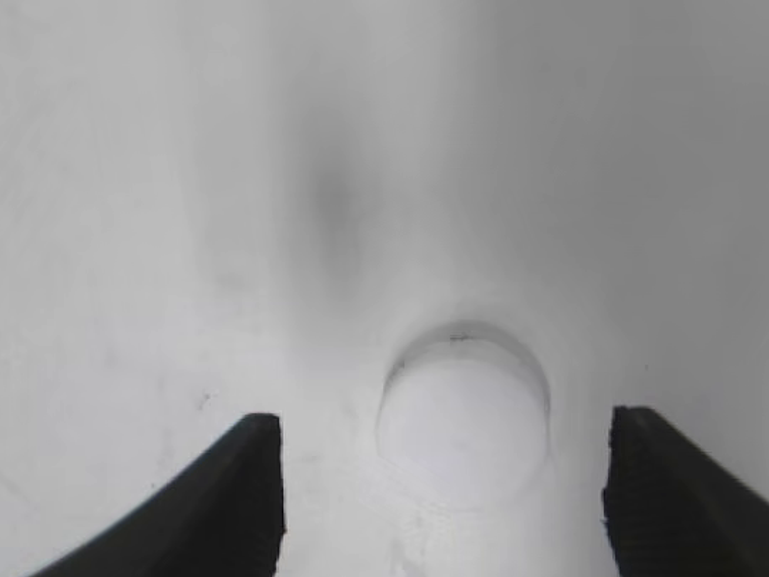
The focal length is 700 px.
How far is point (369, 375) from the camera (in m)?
0.16
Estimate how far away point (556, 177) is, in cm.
14.1
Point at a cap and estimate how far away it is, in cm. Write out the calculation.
Pixel: (463, 413)
Endpoints: (462, 322), (462, 512)
Size in the image = 512 - 322 = 190 px
Actual size ~ 4.4 cm
Distance from the camera = focal length * actual size / size in the image = 700 * 4.4 / 190 = 16.2 cm
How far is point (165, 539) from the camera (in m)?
0.08
